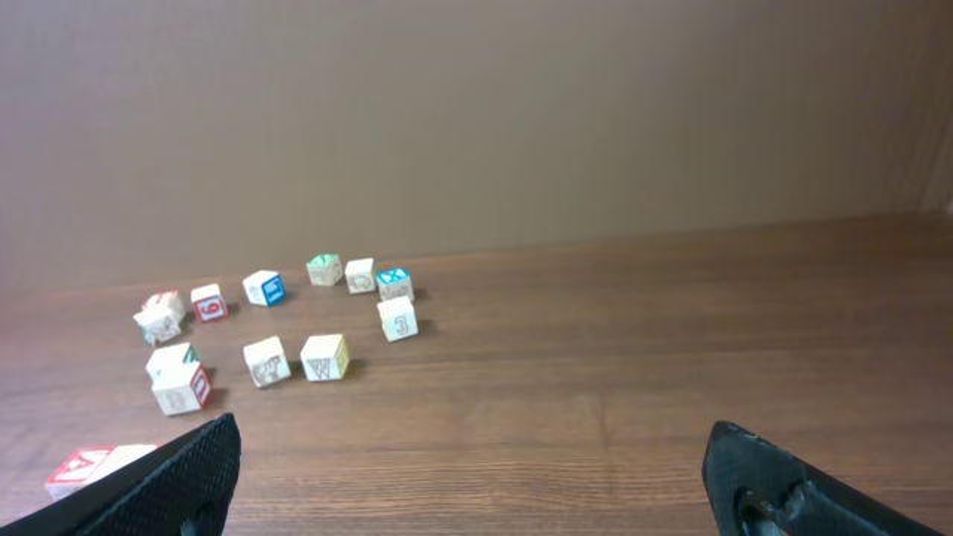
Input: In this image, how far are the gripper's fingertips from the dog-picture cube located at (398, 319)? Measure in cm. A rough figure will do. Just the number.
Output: 38
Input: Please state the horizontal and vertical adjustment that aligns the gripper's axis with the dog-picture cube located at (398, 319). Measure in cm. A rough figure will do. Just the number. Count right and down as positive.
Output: -7, 17
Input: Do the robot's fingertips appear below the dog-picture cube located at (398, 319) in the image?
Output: yes
